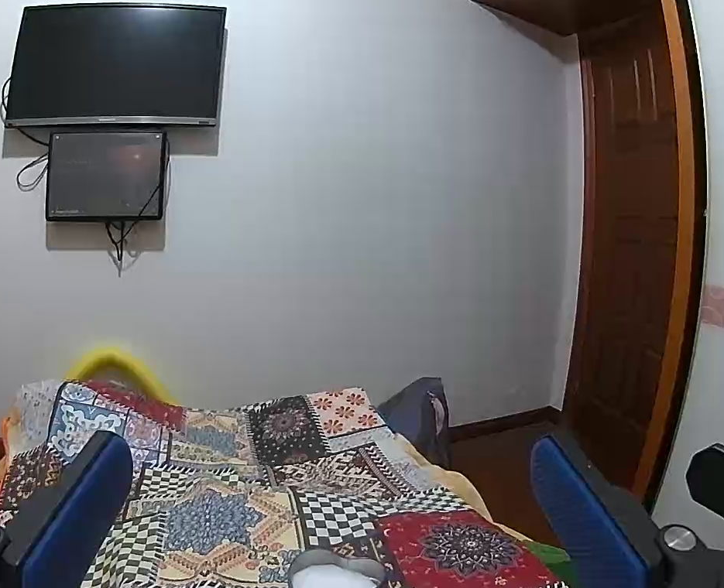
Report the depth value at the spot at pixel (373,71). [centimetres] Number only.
171.0
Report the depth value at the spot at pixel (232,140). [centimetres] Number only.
153.3
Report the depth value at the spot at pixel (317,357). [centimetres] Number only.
176.0
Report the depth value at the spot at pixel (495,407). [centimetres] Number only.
219.2
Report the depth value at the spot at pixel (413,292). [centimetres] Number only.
189.9
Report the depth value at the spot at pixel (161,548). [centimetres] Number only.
45.7
